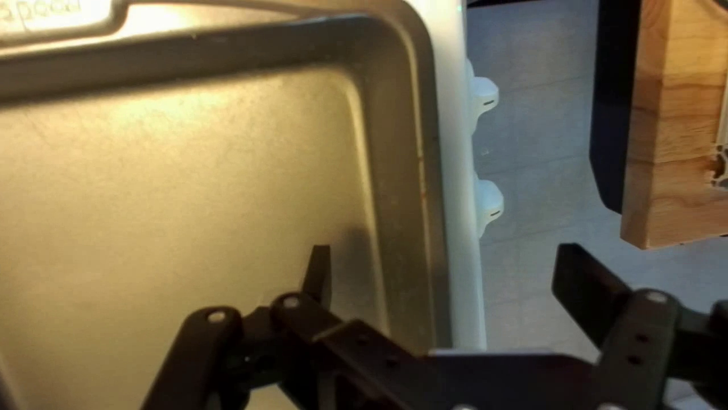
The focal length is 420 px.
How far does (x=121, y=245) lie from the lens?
0.200m

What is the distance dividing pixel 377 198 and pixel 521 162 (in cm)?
110.6

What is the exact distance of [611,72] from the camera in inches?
14.40

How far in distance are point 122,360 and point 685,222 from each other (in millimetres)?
419

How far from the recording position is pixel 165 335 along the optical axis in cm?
21.6

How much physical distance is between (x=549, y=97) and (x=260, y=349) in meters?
1.230

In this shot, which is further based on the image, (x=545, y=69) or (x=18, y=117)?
(x=545, y=69)

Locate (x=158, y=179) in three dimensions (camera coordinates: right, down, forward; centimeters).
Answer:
(-9.5, -1.3, 19.1)

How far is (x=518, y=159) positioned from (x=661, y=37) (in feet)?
3.057

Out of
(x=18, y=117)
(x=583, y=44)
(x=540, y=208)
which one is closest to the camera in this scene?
(x=18, y=117)

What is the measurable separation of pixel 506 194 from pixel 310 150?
1131 millimetres

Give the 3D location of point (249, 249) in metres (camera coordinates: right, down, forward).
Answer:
(-0.058, 0.021, 0.208)

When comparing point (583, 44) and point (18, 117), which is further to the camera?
point (583, 44)

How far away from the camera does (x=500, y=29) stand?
108.4cm

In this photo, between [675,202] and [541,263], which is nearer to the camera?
[675,202]

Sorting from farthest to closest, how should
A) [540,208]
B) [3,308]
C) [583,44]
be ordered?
[540,208]
[583,44]
[3,308]

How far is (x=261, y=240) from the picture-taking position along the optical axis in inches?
8.16

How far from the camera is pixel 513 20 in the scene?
1.081 metres

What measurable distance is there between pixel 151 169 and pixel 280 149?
0.058 metres

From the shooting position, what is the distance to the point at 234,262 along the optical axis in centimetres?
20.9

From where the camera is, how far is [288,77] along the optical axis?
18.6 cm

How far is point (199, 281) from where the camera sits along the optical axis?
0.685 feet

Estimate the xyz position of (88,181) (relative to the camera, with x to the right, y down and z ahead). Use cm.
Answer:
(-12.4, -1.2, 18.7)
